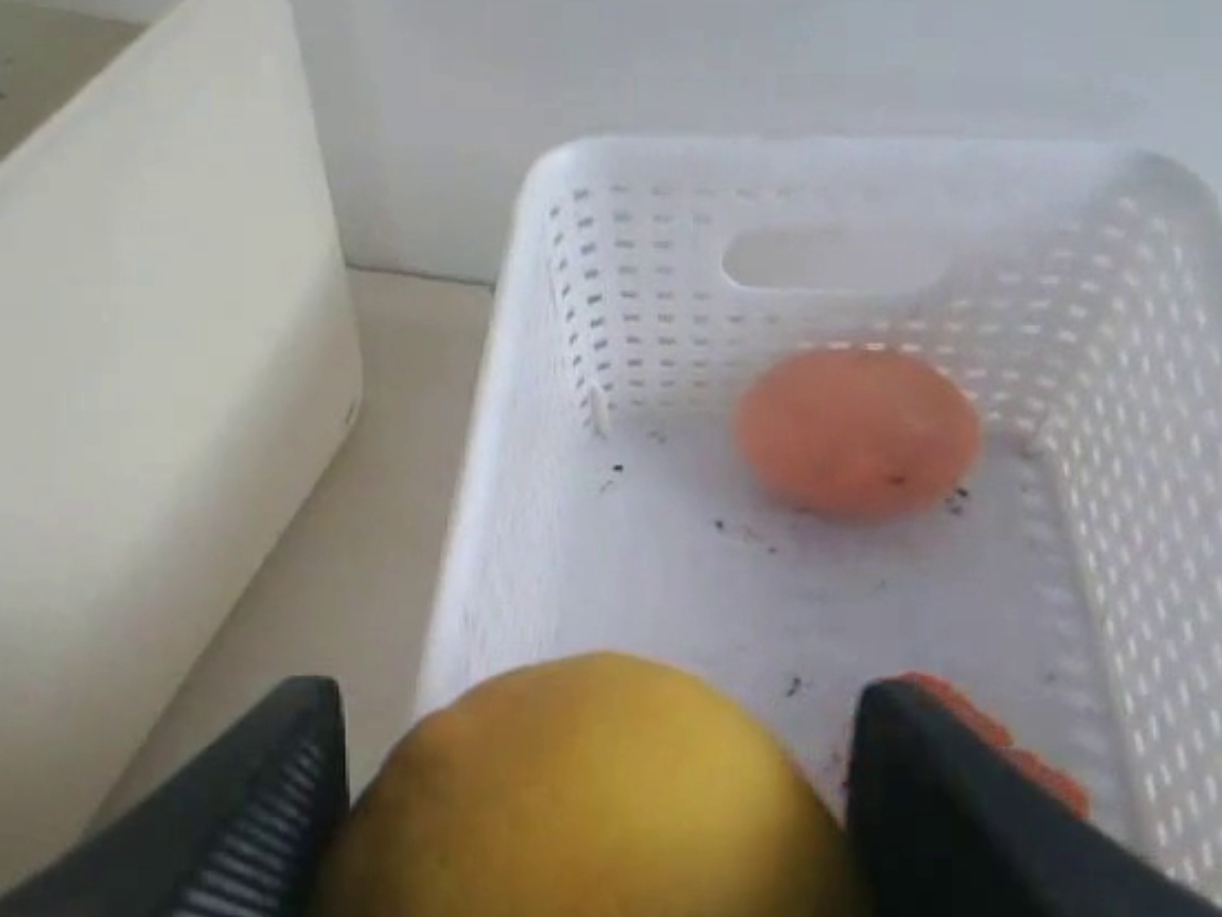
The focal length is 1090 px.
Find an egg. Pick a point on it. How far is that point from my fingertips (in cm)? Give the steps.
Where the fingertips would meet: pixel (607, 761), depth ~ 12.0 cm
Egg: pixel (860, 426), depth ~ 26.6 cm
Forward = object depth - fingertip depth = 26.6 - 12.0 = 14.6 cm
Right of the fingertips ~ 6.4 cm
Down from the fingertips ~ -4.1 cm
Distance = sqrt(forward**2 + right**2 + down**2) = sqrt(14.6**2 + 6.4**2 + (-4.1)**2) = 16.5 cm
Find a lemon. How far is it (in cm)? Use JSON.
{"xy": [587, 876], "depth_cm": 8.3}
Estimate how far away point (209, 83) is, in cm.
20.1
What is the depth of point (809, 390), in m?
0.275
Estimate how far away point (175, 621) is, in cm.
24.4
